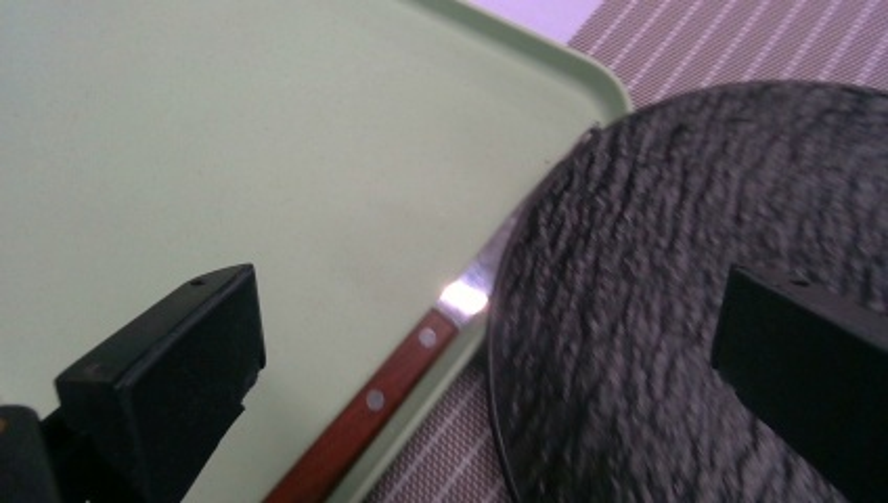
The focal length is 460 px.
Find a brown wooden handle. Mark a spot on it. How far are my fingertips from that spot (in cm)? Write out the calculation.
Where the fingertips would meet: pixel (479, 277), depth: about 11.2 cm
Brown wooden handle: pixel (319, 470), depth: about 14.7 cm
Forward = object depth - fingertip depth = 14.7 - 11.2 = 3.5 cm
Right of the fingertips: about -4.9 cm
Down from the fingertips: about 6.5 cm
Straight-line distance = sqrt(forward^2 + right^2 + down^2) = sqrt(3.5^2 + (-4.9)^2 + 6.5^2) = 8.9 cm
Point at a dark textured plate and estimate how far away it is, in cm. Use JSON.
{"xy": [736, 175], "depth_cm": 16.7}
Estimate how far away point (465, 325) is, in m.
0.17
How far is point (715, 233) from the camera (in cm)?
16.2
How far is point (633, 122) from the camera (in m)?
0.17
